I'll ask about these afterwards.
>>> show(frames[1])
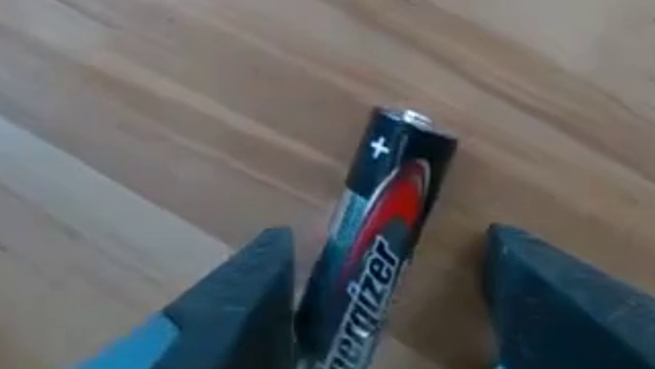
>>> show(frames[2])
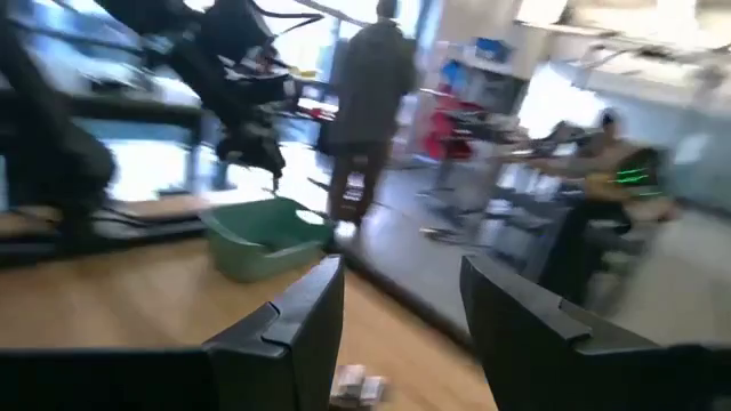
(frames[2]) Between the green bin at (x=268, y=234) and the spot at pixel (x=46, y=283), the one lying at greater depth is the green bin at (x=268, y=234).
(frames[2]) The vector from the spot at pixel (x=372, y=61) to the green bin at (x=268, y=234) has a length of 147 centimetres.
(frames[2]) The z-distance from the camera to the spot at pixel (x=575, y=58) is 378 centimetres.
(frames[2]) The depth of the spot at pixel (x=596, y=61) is 363 centimetres.
